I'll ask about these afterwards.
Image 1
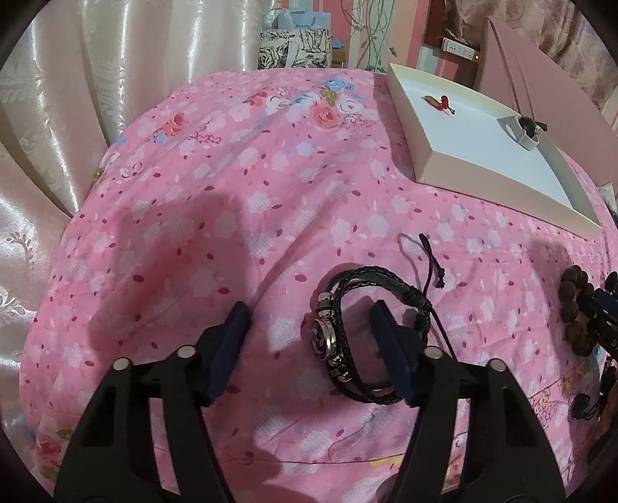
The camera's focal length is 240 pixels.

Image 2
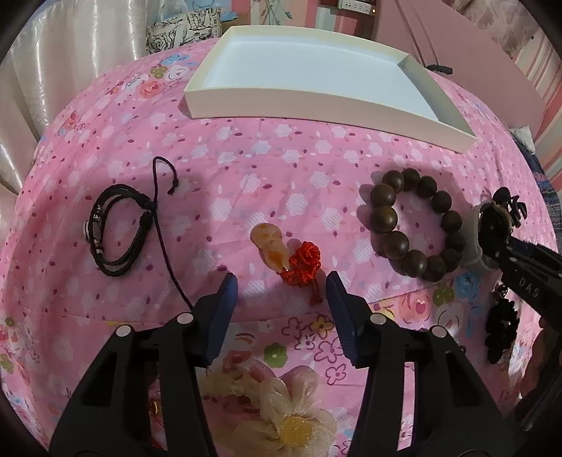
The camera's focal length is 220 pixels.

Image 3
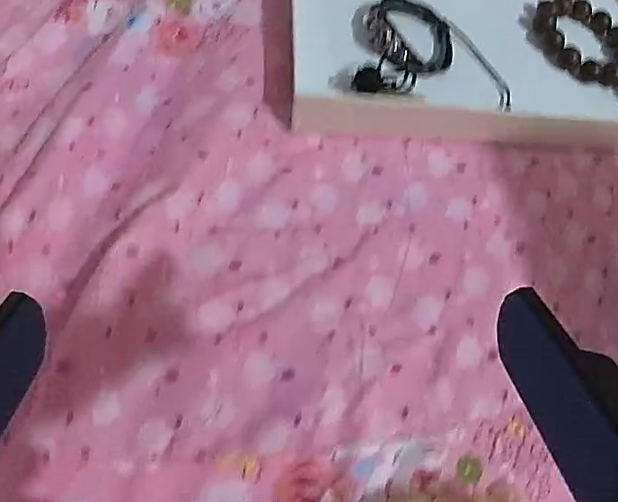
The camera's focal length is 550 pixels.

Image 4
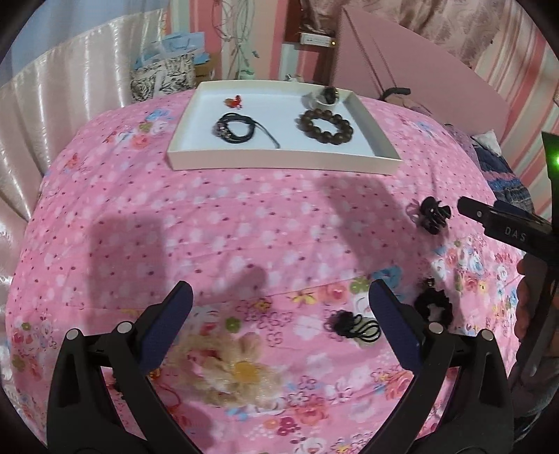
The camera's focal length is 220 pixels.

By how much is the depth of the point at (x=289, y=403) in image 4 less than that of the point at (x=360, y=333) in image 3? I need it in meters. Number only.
0.133
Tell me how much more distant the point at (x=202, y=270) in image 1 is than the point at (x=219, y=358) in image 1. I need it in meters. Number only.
0.045
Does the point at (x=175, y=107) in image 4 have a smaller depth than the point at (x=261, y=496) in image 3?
no
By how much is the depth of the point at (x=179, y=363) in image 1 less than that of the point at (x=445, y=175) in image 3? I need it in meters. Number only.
0.251
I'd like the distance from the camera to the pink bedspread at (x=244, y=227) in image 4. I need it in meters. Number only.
0.229
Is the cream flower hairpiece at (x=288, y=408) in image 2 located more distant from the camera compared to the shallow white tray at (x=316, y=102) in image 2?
no
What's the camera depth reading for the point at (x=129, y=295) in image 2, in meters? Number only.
0.113
